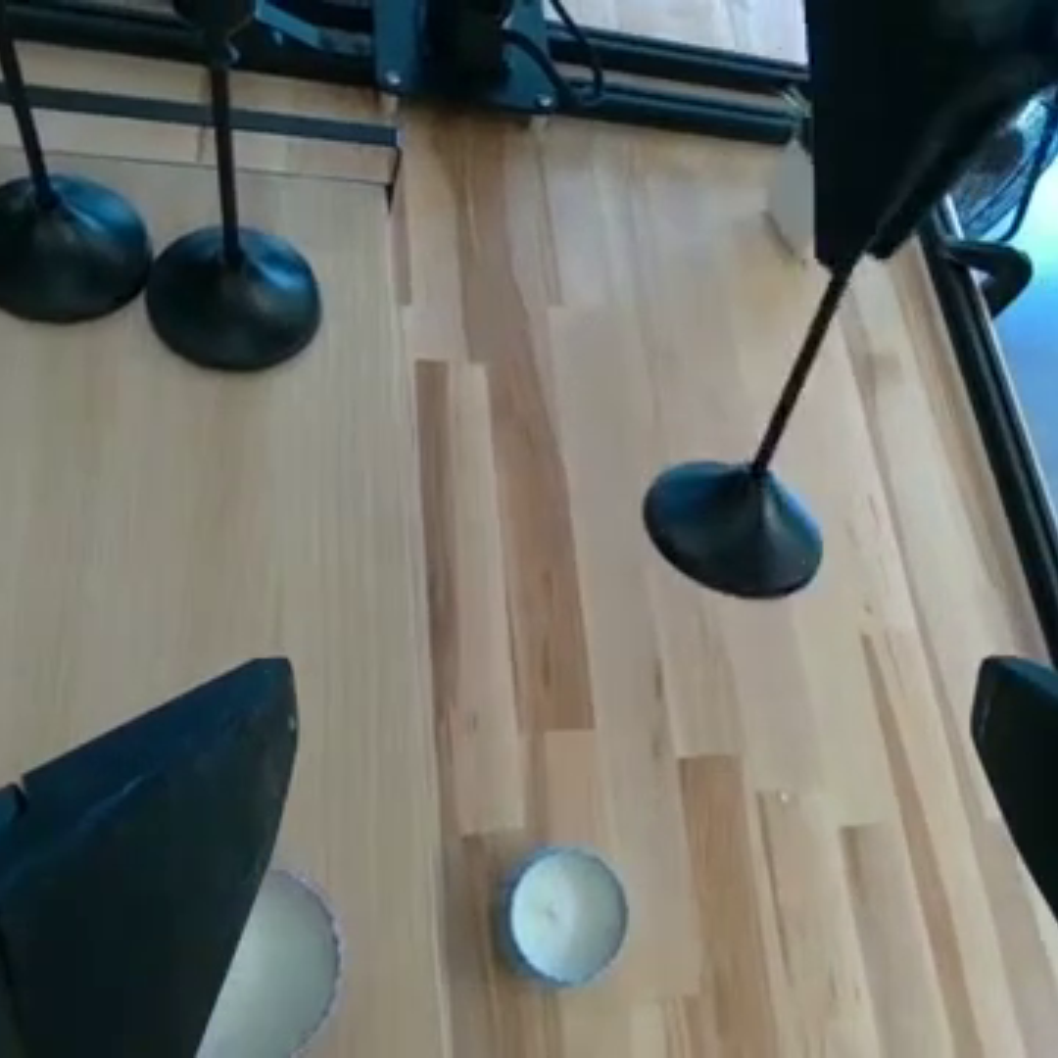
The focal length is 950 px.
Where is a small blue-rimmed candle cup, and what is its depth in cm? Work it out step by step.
Location: (562, 897)
Endpoints: (564, 847), (564, 985)
Apparent size = 985 - 847 = 138 px
Physical size ≈ 6.1 cm
Distance = focal length × physical size / apparent size = 950 × 6.1 / 138 = 42.0 cm
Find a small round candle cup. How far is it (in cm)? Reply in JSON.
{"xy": [274, 1003], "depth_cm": 27.4}
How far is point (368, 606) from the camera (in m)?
0.360
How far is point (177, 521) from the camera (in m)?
0.353
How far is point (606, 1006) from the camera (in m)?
0.466
